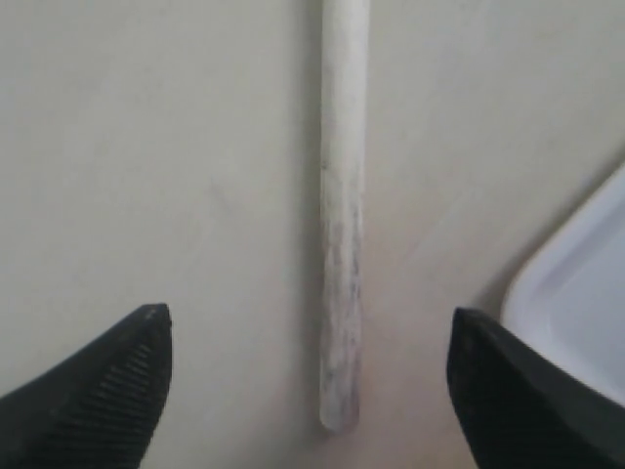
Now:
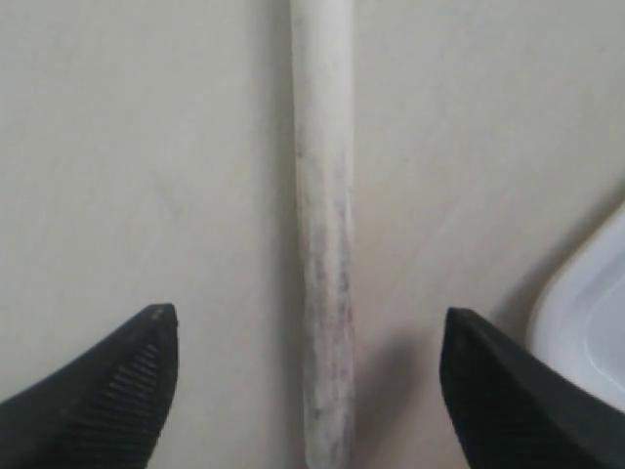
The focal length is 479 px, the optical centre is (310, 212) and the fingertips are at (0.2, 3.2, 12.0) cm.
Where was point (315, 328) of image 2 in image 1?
[331, 304]
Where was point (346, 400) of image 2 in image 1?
[354, 364]
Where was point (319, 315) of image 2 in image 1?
[335, 292]
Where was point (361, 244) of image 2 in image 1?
[369, 238]
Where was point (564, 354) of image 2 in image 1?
[531, 332]
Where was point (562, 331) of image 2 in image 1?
[529, 314]
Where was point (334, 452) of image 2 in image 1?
[343, 409]
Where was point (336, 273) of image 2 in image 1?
[349, 260]
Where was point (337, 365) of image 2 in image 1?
[348, 335]
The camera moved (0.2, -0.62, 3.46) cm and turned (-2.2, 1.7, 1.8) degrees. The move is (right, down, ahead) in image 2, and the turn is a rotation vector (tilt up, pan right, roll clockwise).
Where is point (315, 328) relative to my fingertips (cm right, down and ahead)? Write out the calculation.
Match in image 1: (331, 304)
Lens distortion: small
Without the rotation = (331, 304) rotated by (2.2, -1.7, -1.8) degrees = (319, 285)
Shift in y = 285 - 328 = -43 px
Pixels from centre = 285 - 212 = 73 px
Depth = (focal length × move down - pixels from centre × move ahead) / shift = (479 × (-0.62) - 73 × 3.46) / (-43) = (-296.98 - 252.58) / (-43) = -549.56 / (-43) = 12.8 cm
Right of the camera = (x - centre x) × depth / focal length = (315 - 310) × 12.8 / 479 = 0.1 cm
Down from the camera = (y - centre y) × depth / focal length = (328 - 212) × 12.8 / 479 = 3.1 cm
From the fingertips = (right, down, depth) - fingertips = (0.1, 3.1, 12.8) - (0.2, 3.2, 12.0) = (-0.1, -0.1, 0.8) cm
Would the fingertips close on that exact spot? maybe
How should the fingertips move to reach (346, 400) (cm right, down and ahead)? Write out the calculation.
Match in image 1: (354, 364)
Lens distortion: small
Without the rotation = (354, 364) rotated by (2.2, -1.7, -1.8) degrees = (344, 342)
Shift in y = 342 - 400 = -58 px
Pixels from centre = 342 - 212 = 130 px
Depth = (focal length × move down - pixels from centre × move ahead) / shift = (479 × (-0.62) - 130 × 3.46) / (-58) = (-296.98 - 449.8) / (-58) = -746.78 / (-58) = 12.9 cm
Right of the camera = (x - centre x) × depth / focal length = (346 - 310) × 12.9 / 479 = 1.0 cm
Down from the camera = (y - centre y) × depth / focal length = (400 - 212) × 12.9 / 479 = 5.1 cm
From the fingertips = (right, down, depth) - fingertips = (1.0, 5.1, 12.9) - (0.2, 3.2, 12.0) = (0.8, 1.9, 0.9) cm
Would the fingertips close on that exact spot? no
